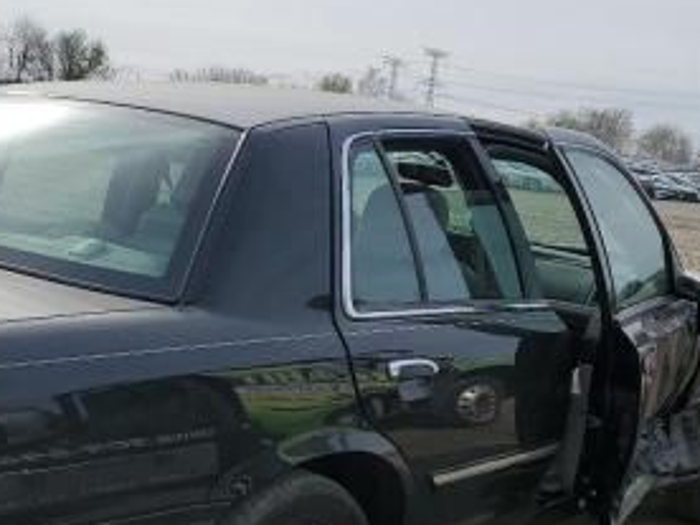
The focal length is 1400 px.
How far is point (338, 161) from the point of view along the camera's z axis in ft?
12.3

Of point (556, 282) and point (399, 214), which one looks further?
point (556, 282)

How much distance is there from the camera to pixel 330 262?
140 inches

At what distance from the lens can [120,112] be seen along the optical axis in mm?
3853

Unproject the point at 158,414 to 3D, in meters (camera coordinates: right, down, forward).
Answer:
(-0.40, 0.32, 2.91)

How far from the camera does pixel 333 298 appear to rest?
3530mm

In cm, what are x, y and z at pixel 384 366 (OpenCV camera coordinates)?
(9, 27, 360)

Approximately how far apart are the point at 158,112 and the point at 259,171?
454 mm

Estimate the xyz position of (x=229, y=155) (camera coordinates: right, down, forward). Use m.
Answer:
(-0.30, -0.26, 3.52)

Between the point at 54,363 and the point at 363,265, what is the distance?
1.14 meters

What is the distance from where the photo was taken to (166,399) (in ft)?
9.63

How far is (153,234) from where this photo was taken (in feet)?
11.1

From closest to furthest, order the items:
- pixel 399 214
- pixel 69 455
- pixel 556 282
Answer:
1. pixel 69 455
2. pixel 399 214
3. pixel 556 282

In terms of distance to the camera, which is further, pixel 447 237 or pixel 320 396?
pixel 447 237

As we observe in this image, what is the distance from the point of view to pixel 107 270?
3295 millimetres

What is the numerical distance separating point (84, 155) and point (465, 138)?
4.08ft

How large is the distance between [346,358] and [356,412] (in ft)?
0.45

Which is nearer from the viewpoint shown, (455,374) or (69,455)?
(69,455)

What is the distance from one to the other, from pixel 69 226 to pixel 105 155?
10.6 inches

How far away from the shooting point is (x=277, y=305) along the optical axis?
3.36 meters

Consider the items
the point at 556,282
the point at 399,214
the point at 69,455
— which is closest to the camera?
the point at 69,455

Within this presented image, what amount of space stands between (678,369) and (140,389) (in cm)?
288

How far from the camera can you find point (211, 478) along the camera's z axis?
305 cm
